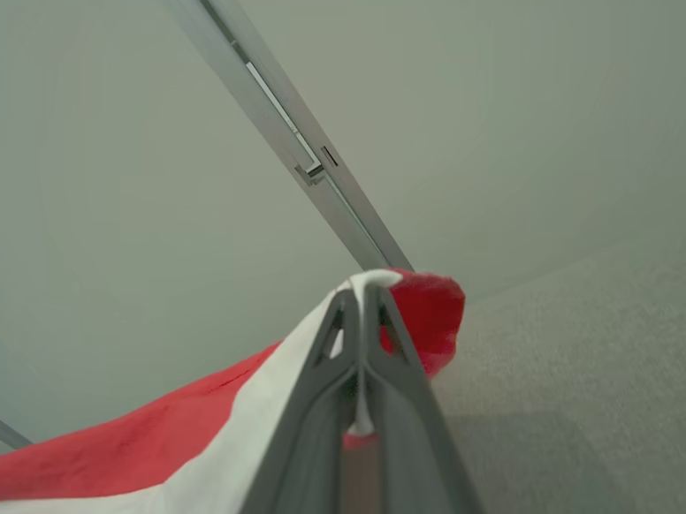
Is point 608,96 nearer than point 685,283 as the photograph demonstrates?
No

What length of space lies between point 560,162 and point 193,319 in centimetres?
64.5

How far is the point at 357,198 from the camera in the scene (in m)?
0.652

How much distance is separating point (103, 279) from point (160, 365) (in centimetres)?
21.2

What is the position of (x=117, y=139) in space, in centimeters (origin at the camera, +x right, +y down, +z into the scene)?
(-31.2, -16.3, 60.8)

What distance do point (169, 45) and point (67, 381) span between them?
2.370 ft

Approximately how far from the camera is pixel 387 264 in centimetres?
70.9

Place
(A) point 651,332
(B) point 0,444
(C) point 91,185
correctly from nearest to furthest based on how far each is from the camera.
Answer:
(A) point 651,332
(C) point 91,185
(B) point 0,444

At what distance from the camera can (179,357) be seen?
83.8 cm

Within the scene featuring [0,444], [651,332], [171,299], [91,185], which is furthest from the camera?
[0,444]

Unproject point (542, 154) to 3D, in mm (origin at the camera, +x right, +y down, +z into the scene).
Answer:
(275, -141, 598)

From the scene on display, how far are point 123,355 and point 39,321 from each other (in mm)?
161

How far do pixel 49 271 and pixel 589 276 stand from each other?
0.801m

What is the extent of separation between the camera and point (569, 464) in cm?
20.2

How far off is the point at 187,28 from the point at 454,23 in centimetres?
31.9

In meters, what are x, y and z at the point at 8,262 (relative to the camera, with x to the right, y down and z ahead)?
(-0.565, 0.010, 0.732)

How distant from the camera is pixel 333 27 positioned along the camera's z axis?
0.527m

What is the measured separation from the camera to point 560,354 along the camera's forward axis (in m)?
0.251

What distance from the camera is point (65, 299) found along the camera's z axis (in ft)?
2.542

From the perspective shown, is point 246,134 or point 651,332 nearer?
point 651,332

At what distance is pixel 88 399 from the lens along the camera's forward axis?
0.925 m

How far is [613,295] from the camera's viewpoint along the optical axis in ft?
0.861

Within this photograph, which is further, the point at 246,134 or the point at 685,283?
the point at 246,134
